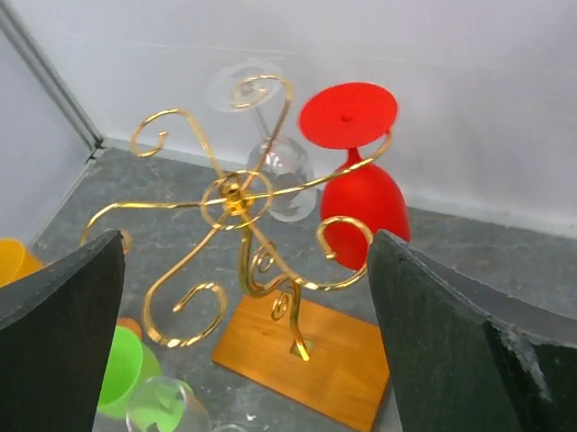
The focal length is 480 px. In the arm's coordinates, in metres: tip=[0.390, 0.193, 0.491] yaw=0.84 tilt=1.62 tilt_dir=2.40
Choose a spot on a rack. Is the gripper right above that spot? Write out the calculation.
Rack: at (238, 201)
Where the gripper would land: below the picture
Offset right in the picture ≈ -0.044 m
Offset up in the picture ≈ 0.148 m
Picture right, in the arm's axes = (cos(yaw), sin(yaw)) = (cos(0.84), sin(0.84)) = (0.667, 0.745)
Picture up, in the arm's axes = (-sin(yaw), cos(yaw)) = (-0.745, 0.667)
Move = offset right · picture right + offset up · picture up = -0.044 · (0.667, 0.745) + 0.148 · (-0.745, 0.667) = (-0.140, 0.066) m
Goal = tip + move = (0.390, 0.193) + (-0.140, 0.066) = (0.250, 0.259) m
Length of the move = √((-0.140)² + 0.066²) = 0.155 m
Lined up (within 0.02 m)? 0.155 ≥ 0.02, so no
